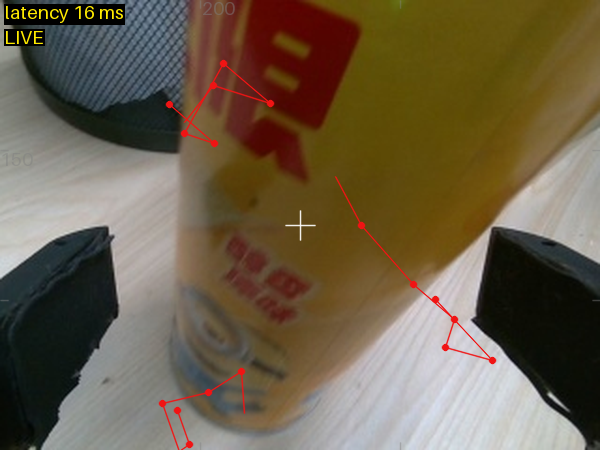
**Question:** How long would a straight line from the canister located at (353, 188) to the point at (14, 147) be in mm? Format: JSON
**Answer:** {"estimate_mm": 220}

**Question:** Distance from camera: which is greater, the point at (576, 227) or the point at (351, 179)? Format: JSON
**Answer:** {"estimate": "point at (576, 227)"}

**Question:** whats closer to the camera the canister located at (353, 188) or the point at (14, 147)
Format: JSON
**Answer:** {"estimate": "canister located at (353, 188)"}

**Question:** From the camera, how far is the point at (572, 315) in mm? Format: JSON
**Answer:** {"estimate_mm": 73}

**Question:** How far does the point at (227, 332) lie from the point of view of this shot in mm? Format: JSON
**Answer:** {"estimate_mm": 106}

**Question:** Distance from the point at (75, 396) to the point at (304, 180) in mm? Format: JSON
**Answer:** {"estimate_mm": 132}

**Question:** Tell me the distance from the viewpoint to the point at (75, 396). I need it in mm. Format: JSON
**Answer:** {"estimate_mm": 142}

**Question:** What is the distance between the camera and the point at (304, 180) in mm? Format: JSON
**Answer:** {"estimate_mm": 69}

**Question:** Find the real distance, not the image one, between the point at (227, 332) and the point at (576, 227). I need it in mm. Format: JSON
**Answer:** {"estimate_mm": 260}

